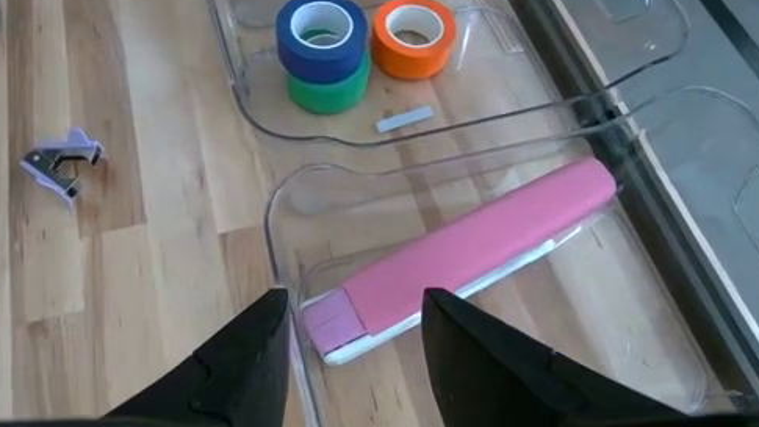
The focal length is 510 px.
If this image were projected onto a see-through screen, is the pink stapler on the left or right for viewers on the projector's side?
Right

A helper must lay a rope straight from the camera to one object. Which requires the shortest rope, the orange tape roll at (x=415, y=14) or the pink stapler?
The pink stapler

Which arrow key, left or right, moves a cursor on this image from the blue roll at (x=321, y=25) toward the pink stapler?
Right

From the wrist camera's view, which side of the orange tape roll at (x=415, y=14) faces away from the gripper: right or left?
Right

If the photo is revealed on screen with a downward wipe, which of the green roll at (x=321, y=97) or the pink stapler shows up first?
The green roll

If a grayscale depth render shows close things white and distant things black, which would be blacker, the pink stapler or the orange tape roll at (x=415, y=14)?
The orange tape roll

